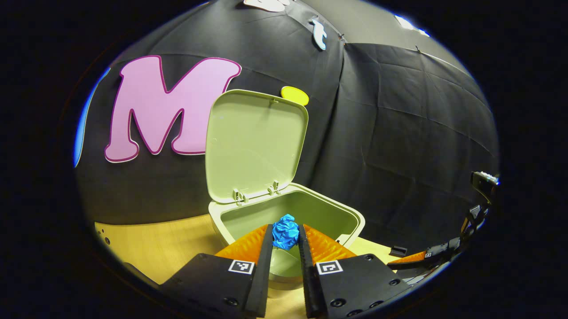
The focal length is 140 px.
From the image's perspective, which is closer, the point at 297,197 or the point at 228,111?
the point at 228,111

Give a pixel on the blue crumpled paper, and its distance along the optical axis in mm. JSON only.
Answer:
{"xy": [285, 231], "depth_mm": 125}

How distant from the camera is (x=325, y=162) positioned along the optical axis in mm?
803

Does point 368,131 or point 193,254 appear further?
point 368,131

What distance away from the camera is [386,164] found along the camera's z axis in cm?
59.4

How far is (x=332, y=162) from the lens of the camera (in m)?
0.775

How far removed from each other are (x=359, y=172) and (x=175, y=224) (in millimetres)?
904

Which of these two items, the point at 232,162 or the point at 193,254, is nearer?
the point at 232,162

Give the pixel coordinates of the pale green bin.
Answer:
(341, 217)

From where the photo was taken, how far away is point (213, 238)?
14.90 inches

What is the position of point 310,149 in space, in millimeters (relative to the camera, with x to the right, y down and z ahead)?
(128, -72, 700)

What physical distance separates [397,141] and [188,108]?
0.846 meters

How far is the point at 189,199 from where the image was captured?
0.381 metres

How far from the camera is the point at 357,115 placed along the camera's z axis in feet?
2.153

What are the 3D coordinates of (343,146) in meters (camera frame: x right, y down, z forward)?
(0.320, -0.101, 0.730)

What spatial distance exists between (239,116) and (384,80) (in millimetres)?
814

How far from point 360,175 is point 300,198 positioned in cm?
52.7

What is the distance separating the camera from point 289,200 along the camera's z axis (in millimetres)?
331

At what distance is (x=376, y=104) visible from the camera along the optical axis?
57.8cm
